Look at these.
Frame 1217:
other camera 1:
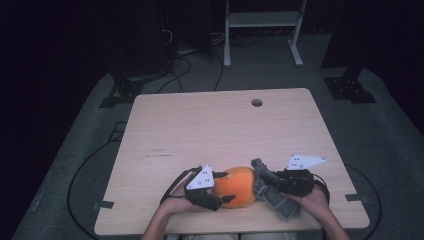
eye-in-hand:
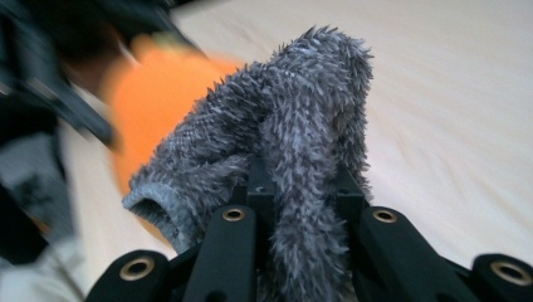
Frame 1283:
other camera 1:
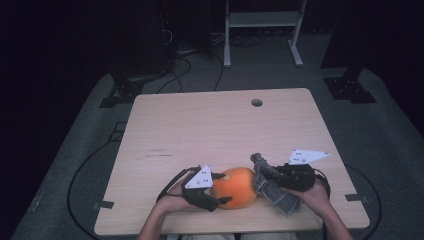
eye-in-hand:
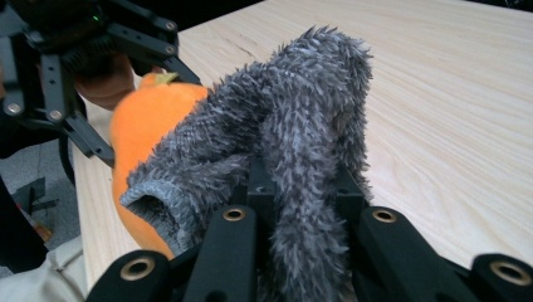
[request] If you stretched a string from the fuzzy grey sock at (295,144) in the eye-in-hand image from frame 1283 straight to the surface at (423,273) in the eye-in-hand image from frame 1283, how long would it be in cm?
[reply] Approximately 4.3 cm
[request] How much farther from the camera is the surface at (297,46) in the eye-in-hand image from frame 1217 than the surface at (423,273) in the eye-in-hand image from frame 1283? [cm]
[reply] 3.9 cm
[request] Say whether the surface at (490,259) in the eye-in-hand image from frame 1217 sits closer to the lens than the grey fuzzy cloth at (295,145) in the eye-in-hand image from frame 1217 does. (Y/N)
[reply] Y
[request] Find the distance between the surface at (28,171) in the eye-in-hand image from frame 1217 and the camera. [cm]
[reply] Approximately 131.8 cm
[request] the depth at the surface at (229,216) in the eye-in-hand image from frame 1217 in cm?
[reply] Approximately 7.0 cm
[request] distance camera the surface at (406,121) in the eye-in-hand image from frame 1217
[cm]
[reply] Approximately 23.4 cm
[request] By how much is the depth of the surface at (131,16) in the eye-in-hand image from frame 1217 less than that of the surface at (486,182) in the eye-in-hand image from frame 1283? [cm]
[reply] 3.0 cm
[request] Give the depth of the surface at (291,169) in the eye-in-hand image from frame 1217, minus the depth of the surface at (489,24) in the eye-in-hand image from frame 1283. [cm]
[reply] -29.1 cm
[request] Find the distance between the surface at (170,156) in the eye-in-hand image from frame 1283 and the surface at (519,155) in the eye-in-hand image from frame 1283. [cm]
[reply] Approximately 26.5 cm
